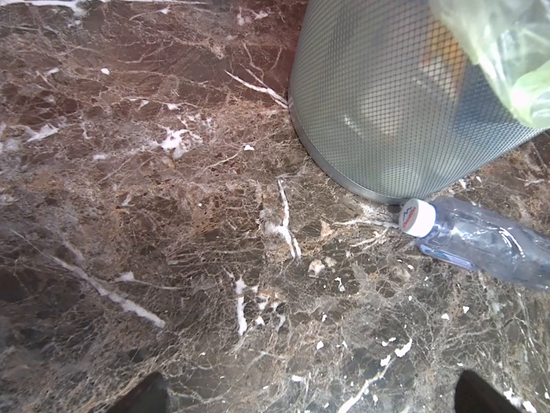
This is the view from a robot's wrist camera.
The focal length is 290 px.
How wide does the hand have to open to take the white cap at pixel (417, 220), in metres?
0.032 metres.
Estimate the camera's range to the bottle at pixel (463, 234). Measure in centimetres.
26.2 centimetres.
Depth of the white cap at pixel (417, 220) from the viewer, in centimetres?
26.4 centimetres.
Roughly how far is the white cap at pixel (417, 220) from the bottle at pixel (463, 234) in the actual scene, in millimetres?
42 millimetres.
